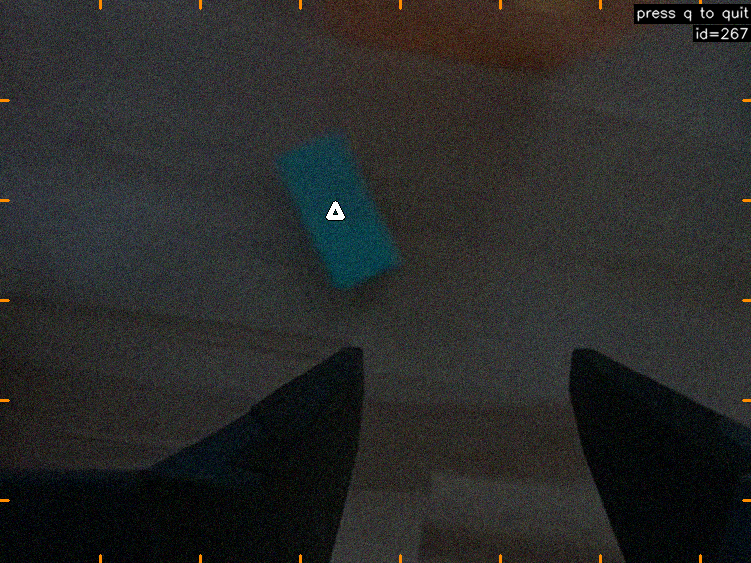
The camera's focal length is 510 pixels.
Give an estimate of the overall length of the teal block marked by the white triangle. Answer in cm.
6.0

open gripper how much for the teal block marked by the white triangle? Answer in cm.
3.0

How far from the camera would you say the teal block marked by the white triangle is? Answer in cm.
20.4

